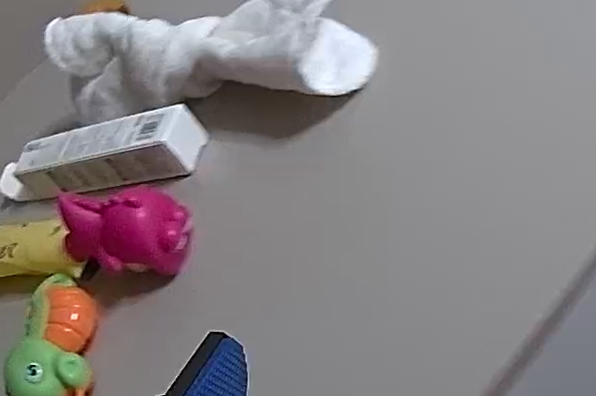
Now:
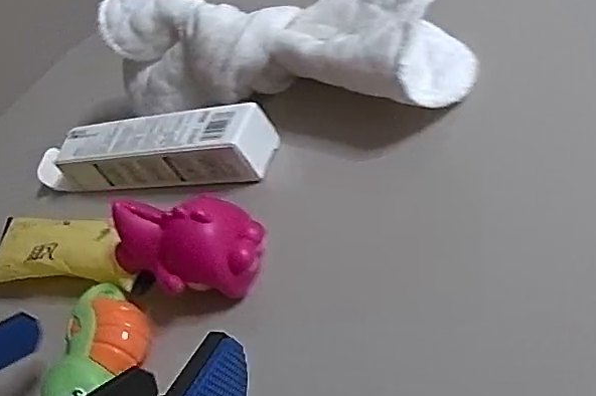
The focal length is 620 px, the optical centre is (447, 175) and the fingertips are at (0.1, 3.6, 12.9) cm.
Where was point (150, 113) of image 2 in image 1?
[94, 122]
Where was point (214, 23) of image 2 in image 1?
[145, 37]
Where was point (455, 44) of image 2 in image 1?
[357, 39]
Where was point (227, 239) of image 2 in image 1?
[156, 222]
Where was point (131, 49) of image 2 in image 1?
[75, 66]
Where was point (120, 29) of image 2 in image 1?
[64, 48]
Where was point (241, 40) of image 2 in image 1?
[168, 50]
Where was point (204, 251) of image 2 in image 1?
[138, 233]
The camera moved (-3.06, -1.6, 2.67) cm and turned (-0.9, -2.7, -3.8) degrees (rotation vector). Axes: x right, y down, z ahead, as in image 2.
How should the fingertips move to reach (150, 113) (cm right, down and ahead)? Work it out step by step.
In image 1: (94, 122)
Lens distortion: too large to triangulate
Estimated depth ≈ 31.1 cm
Right of the camera ≈ -16.3 cm
Down from the camera ≈ -3.4 cm
Offset = (right, down, depth) - fingertips = (-16.3, -3.4, 31.1) - (0.1, 3.6, 12.9) = (-16.4, -7.0, 18.2) cm
Would closing now pinch that exact spot? no
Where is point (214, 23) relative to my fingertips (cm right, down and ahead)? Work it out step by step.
In image 1: (145, 37)
Lens distortion: too large to triangulate
Estimated depth ≈ 28.4 cm
Right of the camera ≈ -11.5 cm
Down from the camera ≈ -7.5 cm
Offset = (right, down, depth) - fingertips = (-11.5, -7.5, 28.4) - (0.1, 3.6, 12.9) = (-11.6, -11.1, 15.5) cm
Would closing now pinch that exact spot? no
